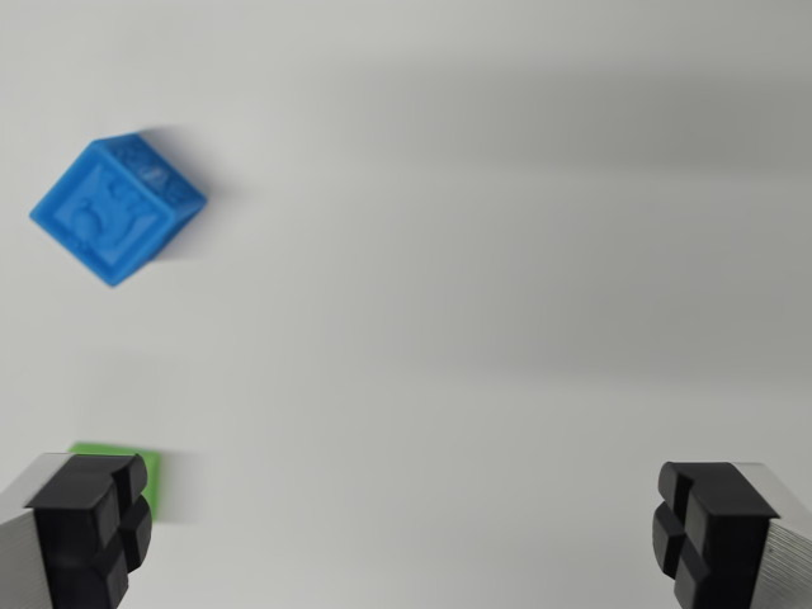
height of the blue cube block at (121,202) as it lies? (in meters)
0.052
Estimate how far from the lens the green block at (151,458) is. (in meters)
0.423
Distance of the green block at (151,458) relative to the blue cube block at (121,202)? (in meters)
0.182
